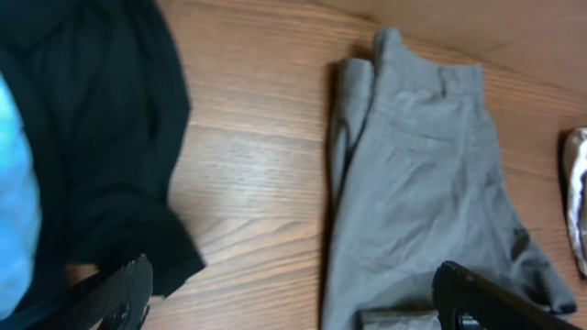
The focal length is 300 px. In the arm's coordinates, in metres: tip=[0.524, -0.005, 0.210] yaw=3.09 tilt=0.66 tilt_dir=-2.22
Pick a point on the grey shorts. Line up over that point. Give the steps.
Grey shorts: pixel (425, 212)
Spot straight below the gripper: (205, 213)
Error right in the picture ≈ 0.272 m
Error up in the picture ≈ -0.004 m
Picture right, in the arm's axes = (cos(yaw), sin(yaw)) = (cos(3.09), sin(3.09)) = (-0.999, 0.052)
Picture up, in the arm's axes = (-sin(yaw), cos(yaw)) = (-0.052, -0.999)
Move = error right × picture right + error up × picture up = 0.272 × (-0.999, 0.052) + (-0.004) × (-0.052, -0.999) = (-0.272, 0.018) m
Goal = tip + move = (0.524, -0.005) + (-0.272, 0.018) = (0.252, 0.013) m
Length of the move = √((-0.272)² + 0.018²) = 0.273 m
Lined up already (within 0.02 m)? 0.273 ≥ 0.02, so no
